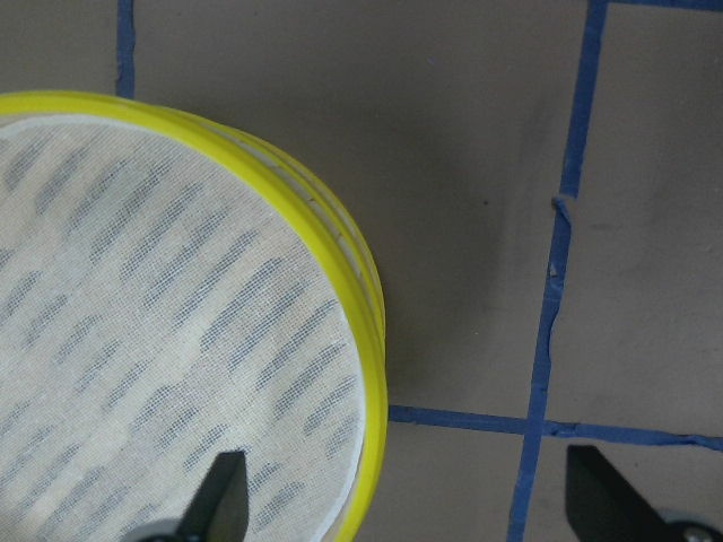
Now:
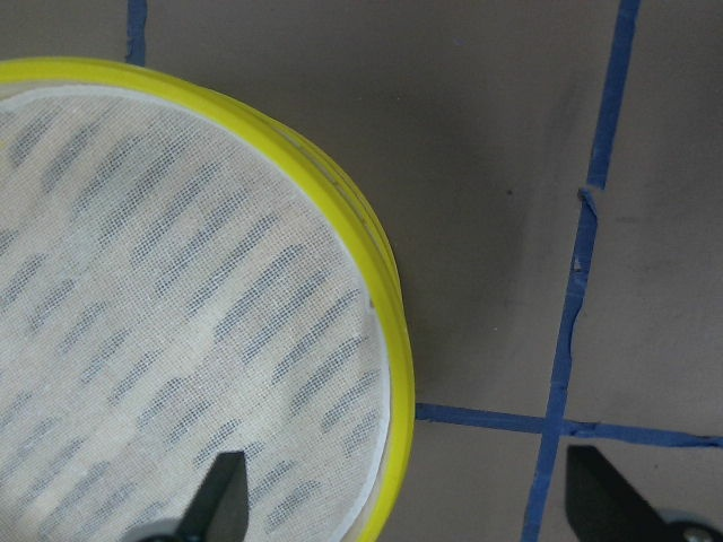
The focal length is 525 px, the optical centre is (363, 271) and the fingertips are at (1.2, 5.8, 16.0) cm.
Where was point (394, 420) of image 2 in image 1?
[368, 423]
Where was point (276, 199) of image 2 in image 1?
[255, 216]
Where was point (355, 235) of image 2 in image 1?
[326, 251]
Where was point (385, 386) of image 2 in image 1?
[361, 391]
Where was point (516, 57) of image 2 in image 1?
[489, 74]
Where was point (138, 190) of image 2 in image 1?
[126, 210]
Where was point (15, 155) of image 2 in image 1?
[10, 179]
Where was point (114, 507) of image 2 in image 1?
[109, 510]
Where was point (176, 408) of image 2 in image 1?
[166, 414]
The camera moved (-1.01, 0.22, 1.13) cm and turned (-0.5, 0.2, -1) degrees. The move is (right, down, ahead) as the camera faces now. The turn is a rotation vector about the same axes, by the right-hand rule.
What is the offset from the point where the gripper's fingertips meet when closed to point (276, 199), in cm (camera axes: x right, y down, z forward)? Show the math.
Same point in image 1: (255, 216)
Lens distortion: small
Without the rotation = (255, 216) rotated by (0.5, -0.2, 1) degrees = (254, 209)
Disparity in x = 254 − 276 = -22 px
Pixels from centre = 254 − 363 = -109 px
Depth = (focal length × move right − pixels from centre × move ahead) ÷ disparity = (525 × (-1.01) − (-109) × 1.13) ÷ (-22) = (-530.25 − (-123.17)) ÷ (-22) = -407.08 ÷ (-22) = 18.5 cm
Right of the camera = (x − centre x) × depth ÷ focal length = (276 − 363) × 18.5 ÷ 525 = -3.1 cm
Down from the camera = (y − centre y) × depth ÷ focal length = (199 − 271) × 18.5 ÷ 525 = -2.5 cm
From the fingertips = (right, down, depth) − fingertips = (-3.1, -2.5, 18.5) − (1.2, 5.8, 16.0) = (-4.3, -8.3, 2.5) cm
Between the fingers? no
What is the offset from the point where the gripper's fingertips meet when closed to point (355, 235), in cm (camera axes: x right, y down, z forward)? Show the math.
Same point in image 1: (326, 251)
Lens distortion: small
Without the rotation = (326, 251) rotated by (0.5, -0.2, 1) degrees = (325, 246)
Disparity in x = 325 − 355 = -30 px
Pixels from centre = 325 − 363 = -38 px
Depth = (focal length × move right − pixels from centre × move ahead) ÷ disparity = (525 × (-1.01) − (-38) × 1.13) ÷ (-30) = (-530.25 − (-42.94)) ÷ (-30) = -487.31 ÷ (-30) = 16.2 cm
Right of the camera = (x − centre x) × depth ÷ focal length = (355 − 363) × 16.2 ÷ 525 = -0.2 cm
Down from the camera = (y − centre y) × depth ÷ focal length = (235 − 271) × 16.2 ÷ 525 = -1.1 cm
From the fingertips = (right, down, depth) − fingertips = (-0.2, -1.1, 16.2) − (1.2, 5.8, 16.0) = (-1.4, -6.9, 0.2) cm
Between the fingers? no
